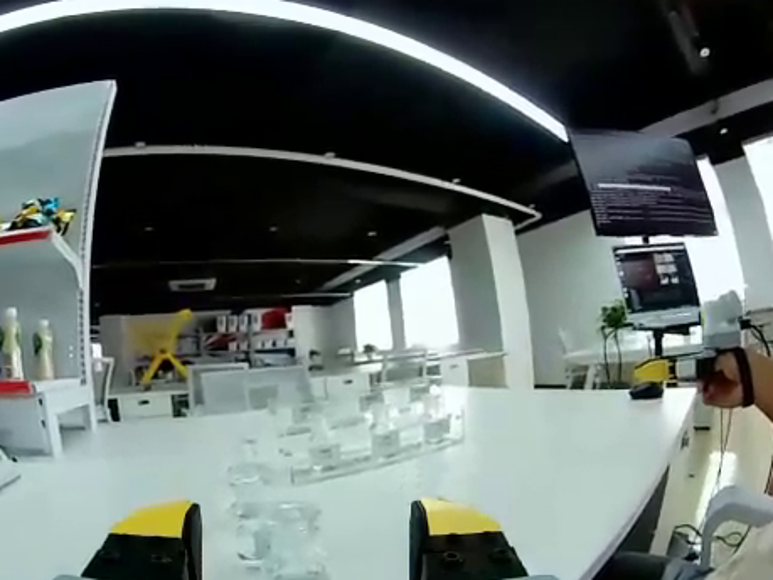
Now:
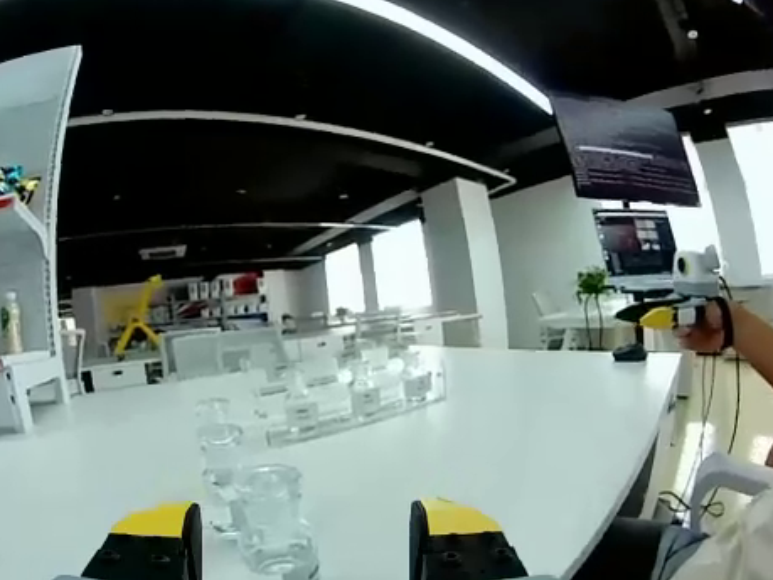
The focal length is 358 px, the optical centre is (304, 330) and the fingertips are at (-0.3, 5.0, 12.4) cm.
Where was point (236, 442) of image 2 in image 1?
[263, 480]
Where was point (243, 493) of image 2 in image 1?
[267, 525]
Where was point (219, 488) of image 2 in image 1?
[245, 520]
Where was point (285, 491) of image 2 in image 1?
[305, 525]
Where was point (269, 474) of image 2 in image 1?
[291, 510]
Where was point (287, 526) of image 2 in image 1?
[305, 555]
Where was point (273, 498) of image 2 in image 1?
[294, 530]
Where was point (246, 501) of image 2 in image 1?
[270, 532]
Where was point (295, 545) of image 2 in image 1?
[312, 572]
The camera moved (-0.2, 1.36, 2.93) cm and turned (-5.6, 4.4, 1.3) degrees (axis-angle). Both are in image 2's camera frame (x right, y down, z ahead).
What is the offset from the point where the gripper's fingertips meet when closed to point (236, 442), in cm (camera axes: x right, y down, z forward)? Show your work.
In image 1: (263, 480)
Lens distortion: small
Without the rotation = (263, 480) rotated by (5.6, -4.4, -1.3) degrees = (240, 443)
Parallax in x = 240 - 236 = 4 px, too small to triangulate
Depth by eye: about 26.7 cm
Right of the camera: about -5.3 cm
Down from the camera: about 8.8 cm
Offset = (right, down, depth) - fingertips = (-5.3, 8.8, 26.7) - (-0.3, 5.0, 12.4) = (-5.0, 3.8, 14.3) cm
Is that point where the fingertips would close? no
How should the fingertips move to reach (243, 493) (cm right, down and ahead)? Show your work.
In image 1: (267, 525)
Lens distortion: too large to triangulate
Depth by eye: about 17.5 cm
Right of the camera: about -3.3 cm
Down from the camera: about 8.7 cm
Offset = (right, down, depth) - fingertips = (-3.3, 8.7, 17.5) - (-0.3, 5.0, 12.4) = (-3.0, 3.7, 5.1) cm
Is that point where the fingertips would close? no
